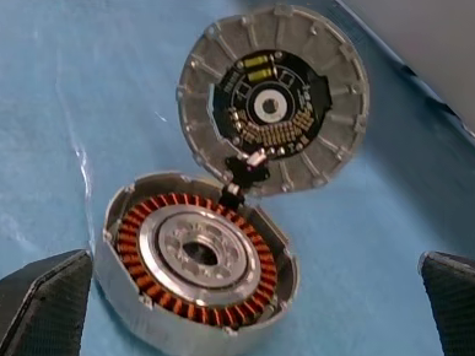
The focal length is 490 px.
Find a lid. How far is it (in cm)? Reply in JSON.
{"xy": [273, 82], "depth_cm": 23.3}
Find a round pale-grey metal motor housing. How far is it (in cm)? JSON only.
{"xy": [182, 338], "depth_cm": 19.8}
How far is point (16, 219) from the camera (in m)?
0.230
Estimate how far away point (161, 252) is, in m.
0.215
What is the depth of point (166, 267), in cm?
21.1
